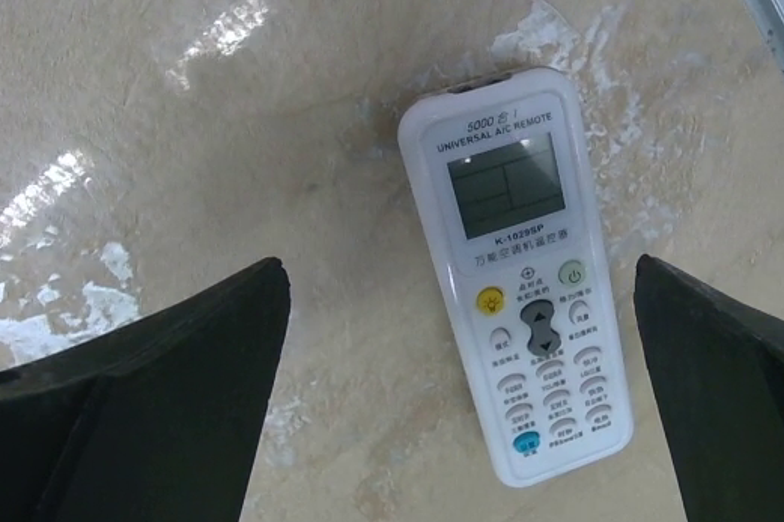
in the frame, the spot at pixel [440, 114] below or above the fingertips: above
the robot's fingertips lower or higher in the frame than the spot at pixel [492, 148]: lower
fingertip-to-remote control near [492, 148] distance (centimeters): 3.3
